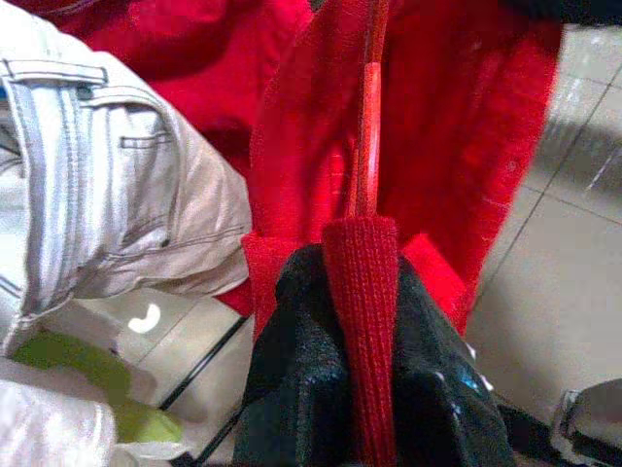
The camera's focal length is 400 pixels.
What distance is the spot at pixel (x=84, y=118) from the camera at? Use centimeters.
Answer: 23.8 centimeters
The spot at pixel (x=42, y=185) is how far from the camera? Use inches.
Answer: 9.1 inches
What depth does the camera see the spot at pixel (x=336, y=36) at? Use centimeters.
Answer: 12.1 centimeters
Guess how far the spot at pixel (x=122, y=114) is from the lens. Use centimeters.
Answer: 25.7 centimeters
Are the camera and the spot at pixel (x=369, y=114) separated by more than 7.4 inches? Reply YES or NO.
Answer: NO
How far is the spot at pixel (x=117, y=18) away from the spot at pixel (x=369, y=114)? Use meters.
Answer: 0.333 meters
